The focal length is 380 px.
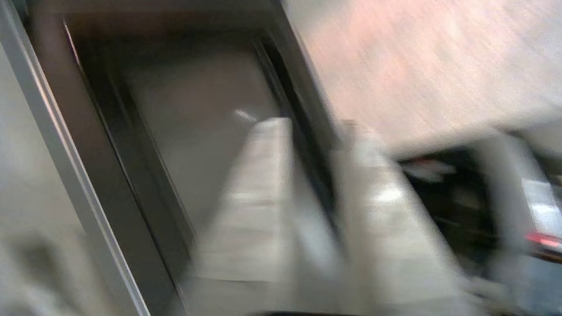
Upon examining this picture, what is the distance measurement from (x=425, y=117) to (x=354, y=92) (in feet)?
0.246

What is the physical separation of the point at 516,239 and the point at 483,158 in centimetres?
20.3

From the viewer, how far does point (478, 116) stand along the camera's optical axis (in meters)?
0.337

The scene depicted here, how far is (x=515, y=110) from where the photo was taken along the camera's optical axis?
319mm

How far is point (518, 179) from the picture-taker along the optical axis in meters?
0.825

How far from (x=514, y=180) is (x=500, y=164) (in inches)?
1.75

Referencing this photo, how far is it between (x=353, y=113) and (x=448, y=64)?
10.3cm

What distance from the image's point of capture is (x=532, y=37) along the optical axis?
0.974 ft

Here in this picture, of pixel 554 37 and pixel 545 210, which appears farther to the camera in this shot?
pixel 545 210

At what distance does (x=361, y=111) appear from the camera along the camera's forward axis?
0.395m

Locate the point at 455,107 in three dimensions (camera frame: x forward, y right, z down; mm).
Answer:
(344, 158, -45)

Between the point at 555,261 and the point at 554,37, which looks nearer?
the point at 554,37

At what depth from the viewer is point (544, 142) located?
37.40 inches

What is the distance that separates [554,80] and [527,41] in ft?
0.120

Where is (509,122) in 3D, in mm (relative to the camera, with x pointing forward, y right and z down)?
(326, 195, -31)

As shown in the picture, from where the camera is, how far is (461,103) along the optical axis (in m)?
0.340

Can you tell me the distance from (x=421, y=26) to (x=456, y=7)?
0.031 meters

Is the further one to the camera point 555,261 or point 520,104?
point 555,261

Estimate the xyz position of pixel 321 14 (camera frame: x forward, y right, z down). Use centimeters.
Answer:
(38.5, 4.1, -14.6)

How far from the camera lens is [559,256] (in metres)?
0.835

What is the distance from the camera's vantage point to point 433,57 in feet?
1.120
